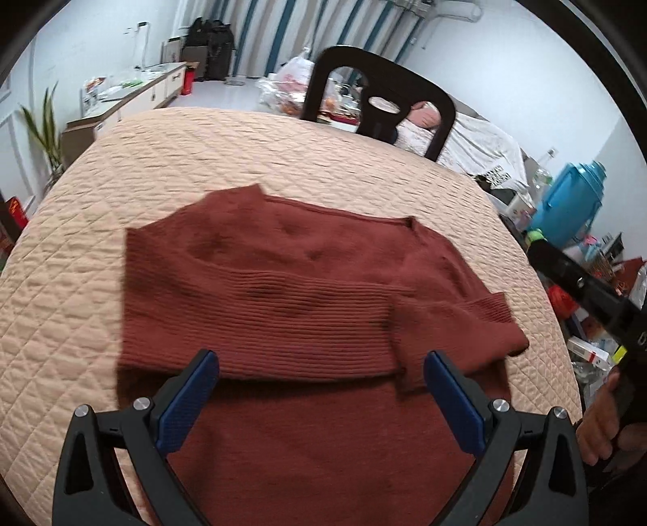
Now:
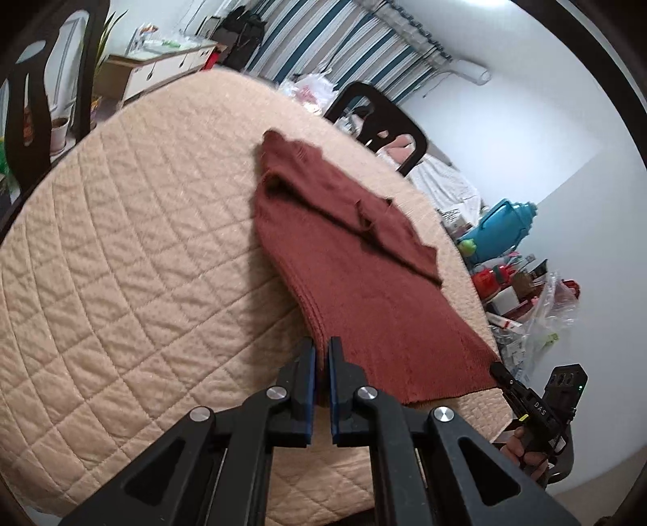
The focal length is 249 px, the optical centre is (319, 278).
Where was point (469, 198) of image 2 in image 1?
[508, 151]
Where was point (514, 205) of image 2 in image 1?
[580, 169]
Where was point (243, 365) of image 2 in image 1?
out of view
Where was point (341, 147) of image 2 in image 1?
[327, 164]
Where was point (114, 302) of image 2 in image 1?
out of view
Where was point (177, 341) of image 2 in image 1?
out of view
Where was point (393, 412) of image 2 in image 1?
on the gripper
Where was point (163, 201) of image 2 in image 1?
out of view
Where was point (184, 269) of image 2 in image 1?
out of view
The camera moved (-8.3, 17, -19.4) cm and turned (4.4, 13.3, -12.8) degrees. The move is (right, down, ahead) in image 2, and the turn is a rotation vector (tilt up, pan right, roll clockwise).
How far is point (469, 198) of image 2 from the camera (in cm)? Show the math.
In image 1: (508, 151)
Lens distortion: too large to triangulate
Depth by eye ≈ 194.2 cm
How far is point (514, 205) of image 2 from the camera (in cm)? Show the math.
In image 1: (580, 169)
Lens distortion: too large to triangulate
Depth by eye ≈ 70.8 cm
